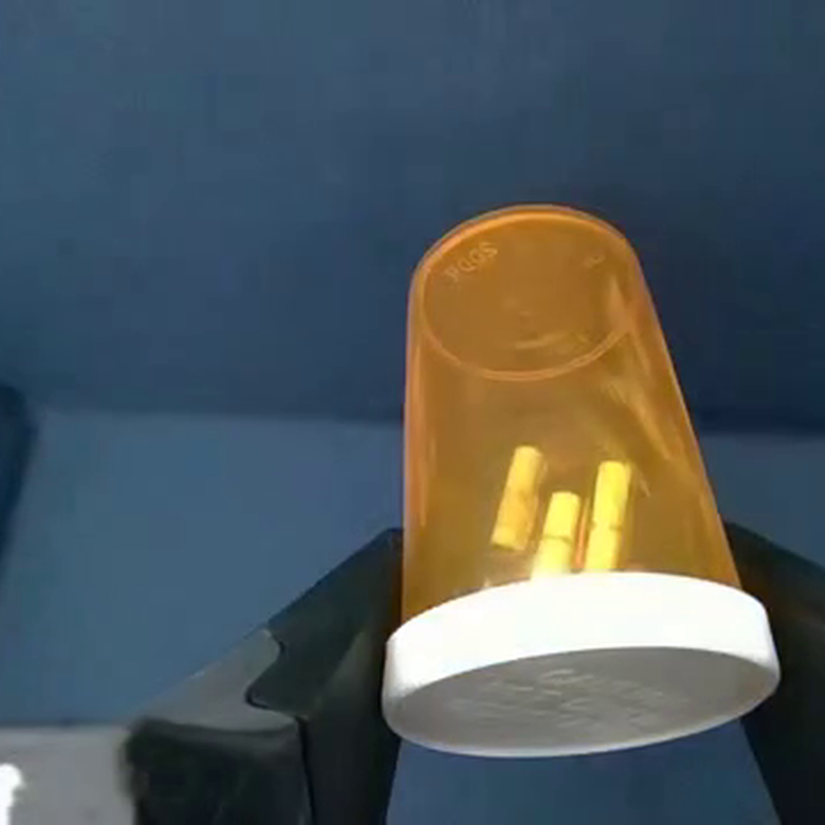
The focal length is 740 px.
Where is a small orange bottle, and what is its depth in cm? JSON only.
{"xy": [583, 645], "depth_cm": 6.8}
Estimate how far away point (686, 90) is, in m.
0.100
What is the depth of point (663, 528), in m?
0.081
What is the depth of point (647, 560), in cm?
7.8
